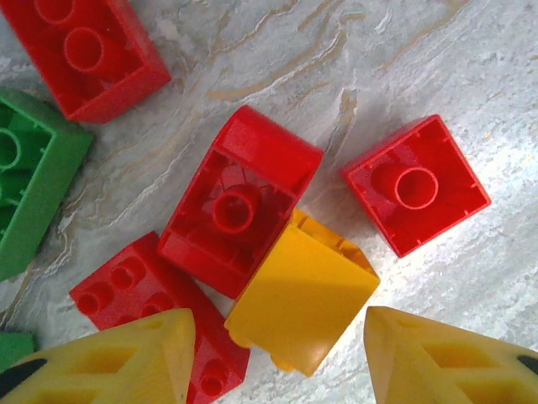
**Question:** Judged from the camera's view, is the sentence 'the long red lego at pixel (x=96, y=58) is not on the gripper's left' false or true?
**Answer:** false

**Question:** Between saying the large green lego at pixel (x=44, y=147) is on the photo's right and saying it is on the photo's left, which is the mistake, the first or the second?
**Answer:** the first

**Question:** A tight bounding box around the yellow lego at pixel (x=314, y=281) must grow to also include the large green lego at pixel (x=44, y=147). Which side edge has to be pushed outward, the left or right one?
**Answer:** left

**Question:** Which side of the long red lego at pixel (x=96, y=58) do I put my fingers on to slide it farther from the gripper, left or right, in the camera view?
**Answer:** right

